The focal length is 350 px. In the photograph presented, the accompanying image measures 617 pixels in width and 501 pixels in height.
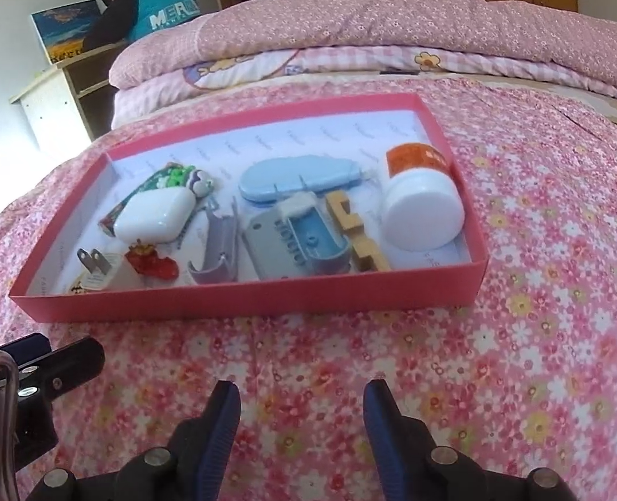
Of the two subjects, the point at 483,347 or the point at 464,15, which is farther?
the point at 464,15

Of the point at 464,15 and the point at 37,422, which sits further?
the point at 464,15

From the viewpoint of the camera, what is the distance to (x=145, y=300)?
0.16 m

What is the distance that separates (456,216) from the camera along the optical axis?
15.5cm

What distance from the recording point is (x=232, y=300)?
0.502 feet

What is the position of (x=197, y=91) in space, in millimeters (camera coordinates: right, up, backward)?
(-248, 369, -723)

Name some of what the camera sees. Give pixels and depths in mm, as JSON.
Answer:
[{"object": "white case", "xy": [154, 216], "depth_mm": 207}, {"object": "flowery pink bedspread", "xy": [590, 350], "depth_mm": 123}, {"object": "white bottle", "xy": [421, 198], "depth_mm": 151}, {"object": "pink tray", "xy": [258, 310], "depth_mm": 161}, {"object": "white plug", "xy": [106, 272], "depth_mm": 167}]

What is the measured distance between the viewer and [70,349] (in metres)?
0.12

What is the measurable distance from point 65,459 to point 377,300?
0.588ft

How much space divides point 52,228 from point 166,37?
2.330 ft

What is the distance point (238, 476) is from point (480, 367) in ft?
0.36

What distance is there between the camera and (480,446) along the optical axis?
11.0cm

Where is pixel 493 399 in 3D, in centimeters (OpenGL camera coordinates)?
(7.7, -5.9, -12.1)

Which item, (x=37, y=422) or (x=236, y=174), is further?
(x=236, y=174)

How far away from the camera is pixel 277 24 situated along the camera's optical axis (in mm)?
626

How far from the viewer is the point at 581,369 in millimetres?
118

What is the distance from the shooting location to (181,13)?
1254 mm

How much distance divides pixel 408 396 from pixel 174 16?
66.96 inches
